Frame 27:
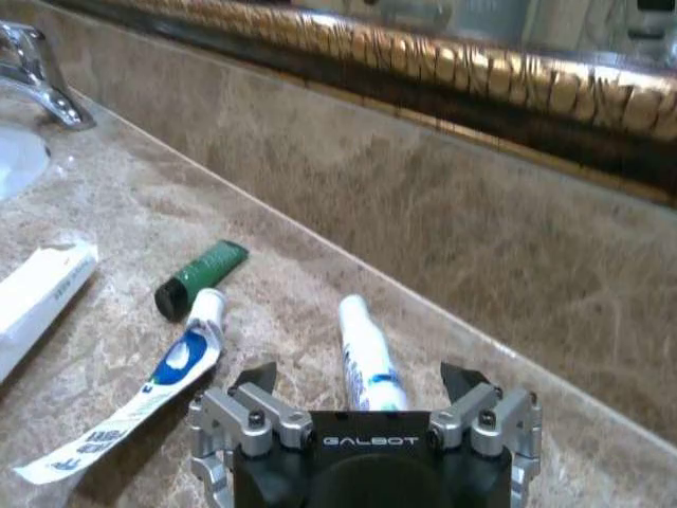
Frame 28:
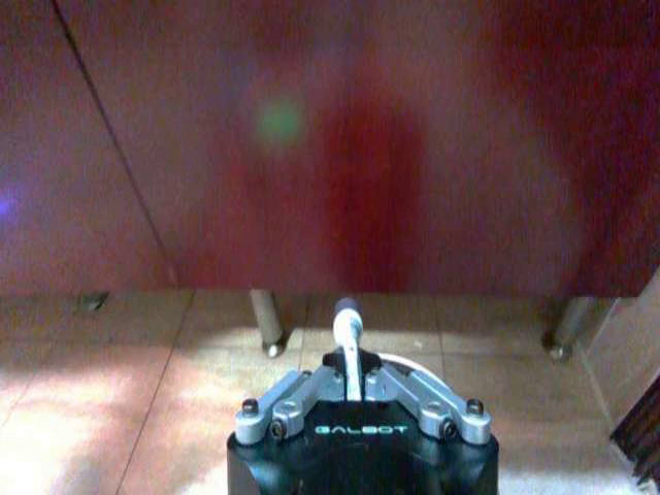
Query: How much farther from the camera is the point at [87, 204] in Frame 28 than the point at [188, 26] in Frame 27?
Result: 8.9 centimeters
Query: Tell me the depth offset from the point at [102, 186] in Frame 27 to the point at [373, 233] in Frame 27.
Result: -12.1 centimeters
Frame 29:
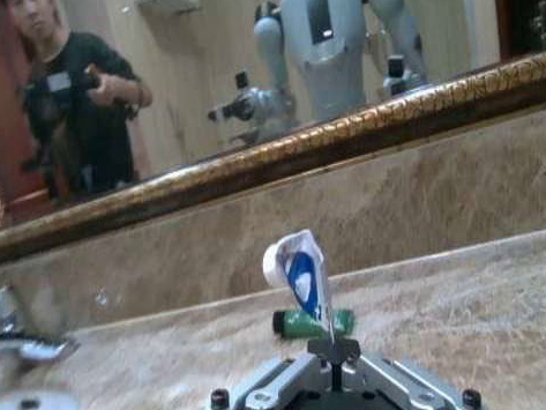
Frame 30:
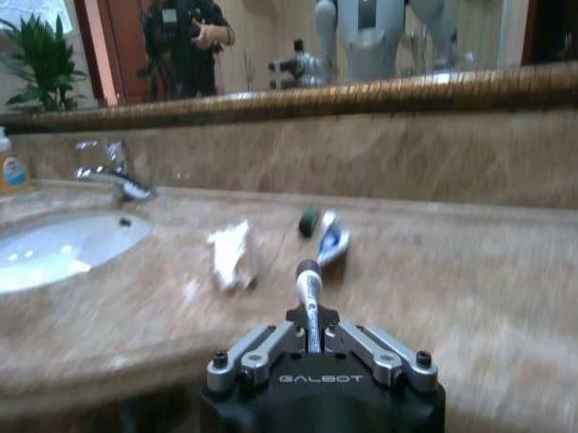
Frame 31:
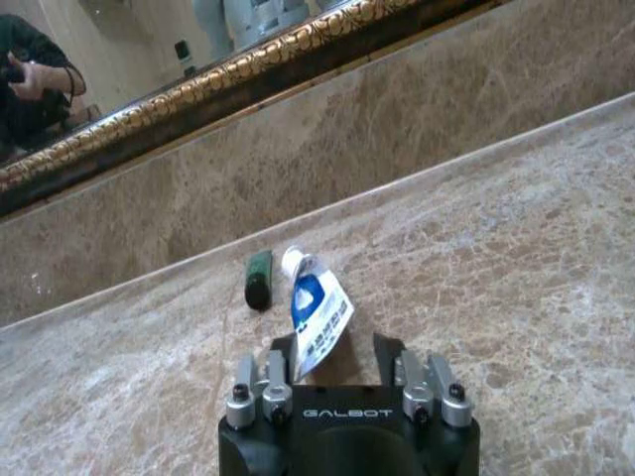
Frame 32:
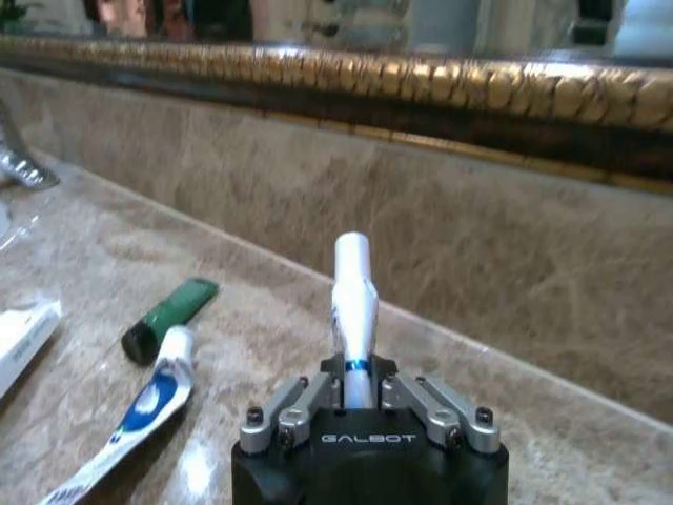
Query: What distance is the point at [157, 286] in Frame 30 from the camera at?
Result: 43.9 centimeters
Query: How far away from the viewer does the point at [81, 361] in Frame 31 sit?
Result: 37.0 centimeters
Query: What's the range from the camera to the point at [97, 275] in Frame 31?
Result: 51.2 centimeters
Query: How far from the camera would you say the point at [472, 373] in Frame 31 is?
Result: 19.1 centimeters
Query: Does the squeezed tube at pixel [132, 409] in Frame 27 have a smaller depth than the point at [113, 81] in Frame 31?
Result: Yes
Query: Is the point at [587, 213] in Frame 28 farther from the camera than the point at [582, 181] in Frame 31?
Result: Yes
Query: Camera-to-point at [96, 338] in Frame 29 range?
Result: 69.2 centimeters
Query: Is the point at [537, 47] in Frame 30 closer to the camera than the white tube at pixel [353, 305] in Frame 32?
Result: No
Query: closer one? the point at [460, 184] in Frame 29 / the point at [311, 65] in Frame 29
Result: The point at [460, 184] in Frame 29
